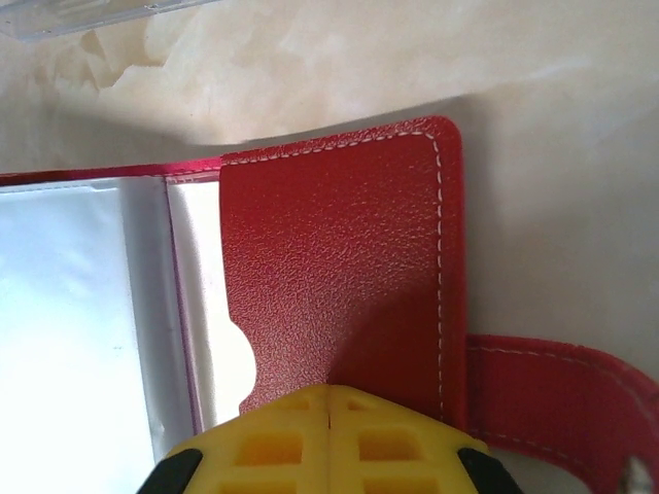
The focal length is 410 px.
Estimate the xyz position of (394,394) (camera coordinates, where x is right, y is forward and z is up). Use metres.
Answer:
(0.013, 0.081, -0.029)

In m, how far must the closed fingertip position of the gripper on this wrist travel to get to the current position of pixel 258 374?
0.020

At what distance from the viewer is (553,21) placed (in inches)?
2.58

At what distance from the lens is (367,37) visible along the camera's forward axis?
0.083m

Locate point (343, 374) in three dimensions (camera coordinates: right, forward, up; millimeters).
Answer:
(3, 86, -26)

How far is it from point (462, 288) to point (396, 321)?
0.014m

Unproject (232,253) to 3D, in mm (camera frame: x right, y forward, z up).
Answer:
(-23, 97, -1)

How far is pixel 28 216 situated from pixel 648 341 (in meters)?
0.134

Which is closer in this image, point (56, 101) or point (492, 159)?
point (492, 159)

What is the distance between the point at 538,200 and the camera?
6.9cm

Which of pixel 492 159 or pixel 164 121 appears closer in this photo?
pixel 492 159

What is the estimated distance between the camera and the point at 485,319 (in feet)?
0.248

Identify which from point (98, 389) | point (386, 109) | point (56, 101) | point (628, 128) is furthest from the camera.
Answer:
point (56, 101)

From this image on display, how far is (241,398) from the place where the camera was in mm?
105

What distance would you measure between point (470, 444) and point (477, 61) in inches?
2.58

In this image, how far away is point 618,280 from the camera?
2.52 inches

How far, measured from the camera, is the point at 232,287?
0.099 metres

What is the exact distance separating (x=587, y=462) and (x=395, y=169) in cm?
6.0

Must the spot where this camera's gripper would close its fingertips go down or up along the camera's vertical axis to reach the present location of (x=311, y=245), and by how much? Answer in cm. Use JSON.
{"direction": "up", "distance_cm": 3.7}

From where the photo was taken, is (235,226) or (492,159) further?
(235,226)

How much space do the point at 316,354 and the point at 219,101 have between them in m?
0.069

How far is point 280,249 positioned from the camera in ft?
0.296

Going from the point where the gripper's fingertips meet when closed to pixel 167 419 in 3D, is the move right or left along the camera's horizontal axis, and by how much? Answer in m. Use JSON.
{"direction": "left", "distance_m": 0.044}

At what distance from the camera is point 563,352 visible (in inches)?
2.68

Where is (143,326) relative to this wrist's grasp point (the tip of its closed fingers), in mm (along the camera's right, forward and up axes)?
(-48, 9, 16)

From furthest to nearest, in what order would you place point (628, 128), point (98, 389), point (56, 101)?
point (56, 101), point (98, 389), point (628, 128)

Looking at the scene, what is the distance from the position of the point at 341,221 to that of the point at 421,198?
0.017 meters
